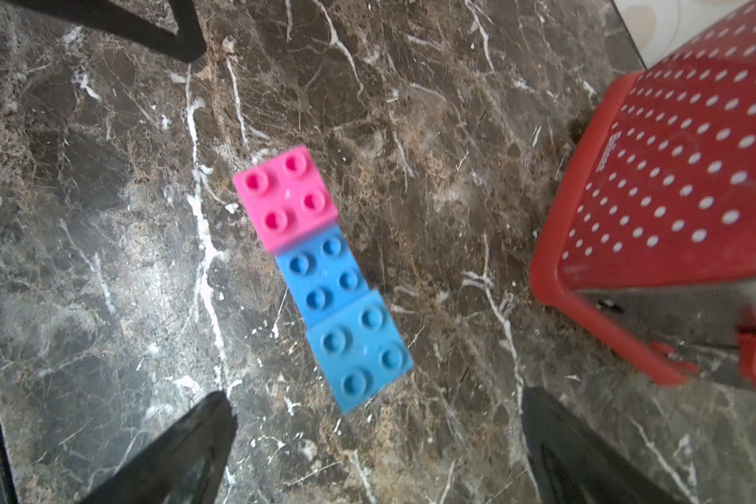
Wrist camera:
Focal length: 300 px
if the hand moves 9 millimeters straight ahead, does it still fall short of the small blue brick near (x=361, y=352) Yes
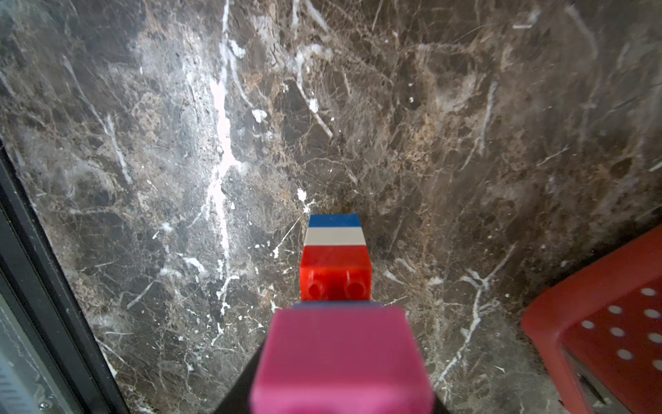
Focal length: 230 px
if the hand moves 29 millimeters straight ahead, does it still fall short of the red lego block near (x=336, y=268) No
